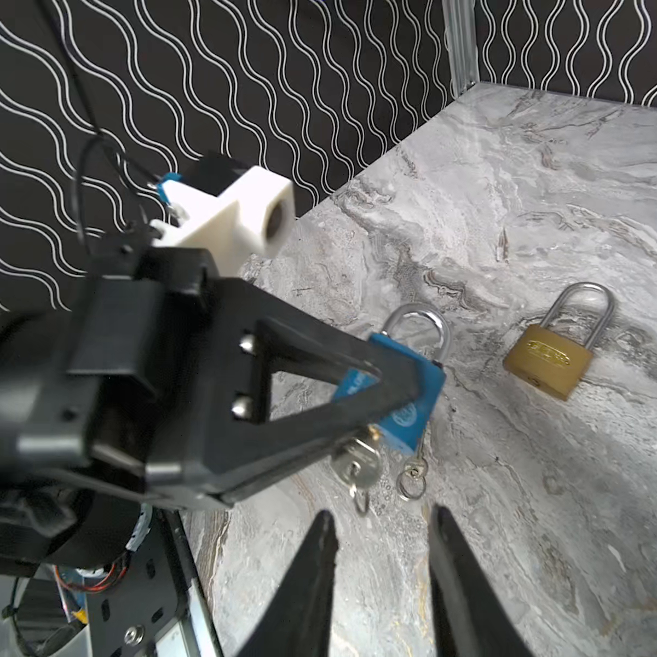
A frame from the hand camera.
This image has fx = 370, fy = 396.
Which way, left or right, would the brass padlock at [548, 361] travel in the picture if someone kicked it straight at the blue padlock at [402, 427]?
left
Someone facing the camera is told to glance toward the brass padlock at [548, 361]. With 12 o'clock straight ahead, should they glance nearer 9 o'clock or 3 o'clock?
9 o'clock
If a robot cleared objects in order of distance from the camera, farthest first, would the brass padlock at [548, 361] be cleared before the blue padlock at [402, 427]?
yes
